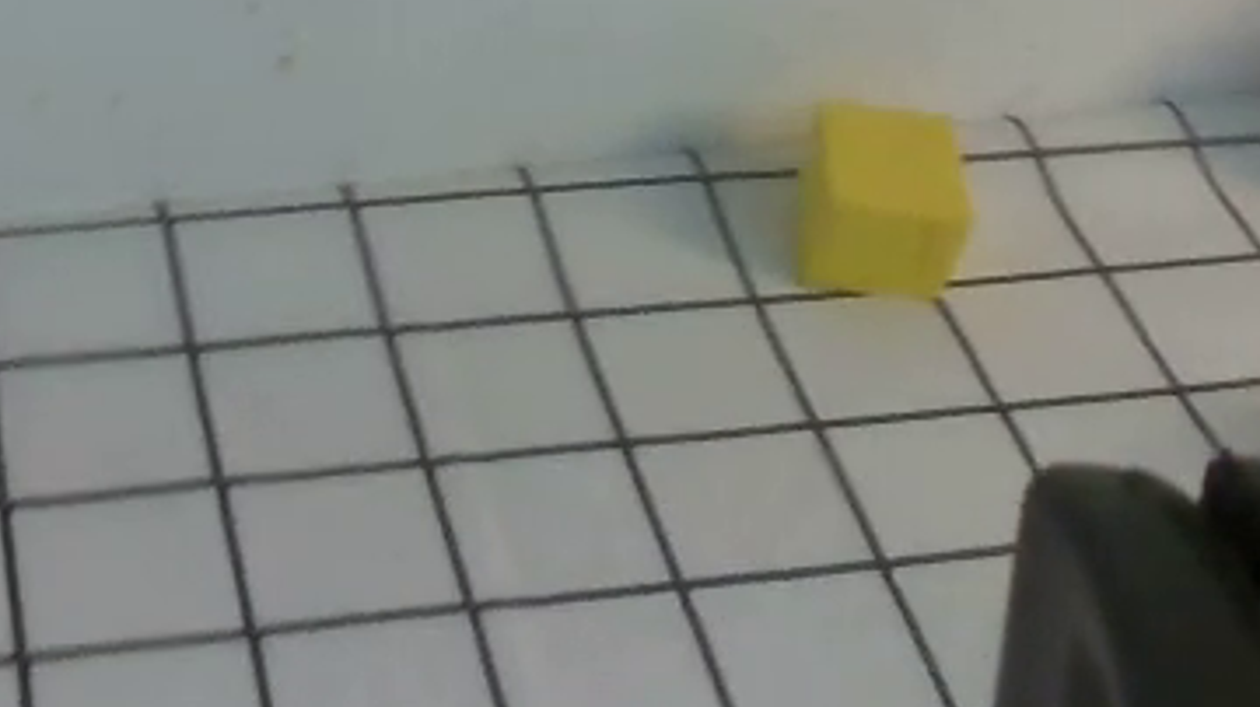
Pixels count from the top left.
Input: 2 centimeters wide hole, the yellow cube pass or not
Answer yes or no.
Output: no
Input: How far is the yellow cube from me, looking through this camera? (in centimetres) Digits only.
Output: 59.1
